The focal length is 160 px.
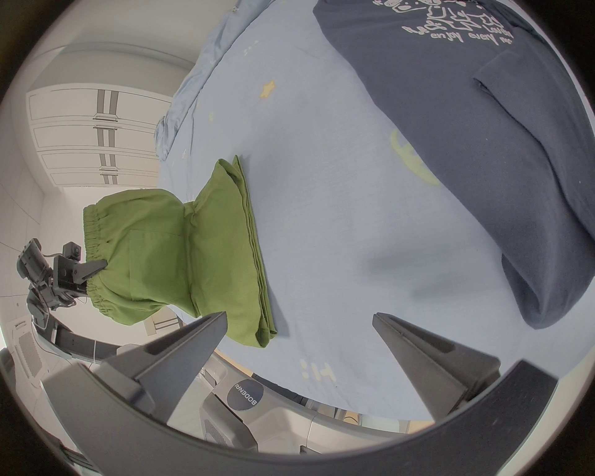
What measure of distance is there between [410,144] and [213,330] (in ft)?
0.572

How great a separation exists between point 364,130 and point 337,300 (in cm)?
15.0

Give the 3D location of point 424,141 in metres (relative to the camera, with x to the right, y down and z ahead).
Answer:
(0.085, -0.064, 0.079)

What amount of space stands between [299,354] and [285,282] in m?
0.092

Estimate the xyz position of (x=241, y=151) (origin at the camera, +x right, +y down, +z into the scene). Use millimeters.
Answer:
(-86, -134, 223)

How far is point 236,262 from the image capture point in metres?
0.210

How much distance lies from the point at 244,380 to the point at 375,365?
0.988ft

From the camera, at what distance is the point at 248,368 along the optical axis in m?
0.245

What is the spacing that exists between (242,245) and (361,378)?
0.205 meters

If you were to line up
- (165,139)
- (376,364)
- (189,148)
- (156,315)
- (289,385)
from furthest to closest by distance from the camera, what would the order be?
(156,315)
(165,139)
(189,148)
(289,385)
(376,364)

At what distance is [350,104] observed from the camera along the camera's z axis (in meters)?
0.117

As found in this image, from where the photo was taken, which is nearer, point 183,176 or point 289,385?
point 289,385

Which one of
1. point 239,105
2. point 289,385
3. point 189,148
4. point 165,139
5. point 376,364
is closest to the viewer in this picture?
point 376,364

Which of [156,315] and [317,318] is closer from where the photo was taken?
[317,318]

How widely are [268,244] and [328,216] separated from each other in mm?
82

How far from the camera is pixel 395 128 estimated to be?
0.097 metres

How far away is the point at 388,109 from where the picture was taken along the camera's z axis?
0.093 meters

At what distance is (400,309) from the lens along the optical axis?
0.337 ft

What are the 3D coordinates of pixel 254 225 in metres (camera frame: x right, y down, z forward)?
(-0.055, -0.016, 0.204)

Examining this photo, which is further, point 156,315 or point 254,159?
point 156,315

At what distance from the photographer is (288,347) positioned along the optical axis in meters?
0.177

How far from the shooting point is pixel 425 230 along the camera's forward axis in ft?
0.299

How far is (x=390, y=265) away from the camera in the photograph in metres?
0.108
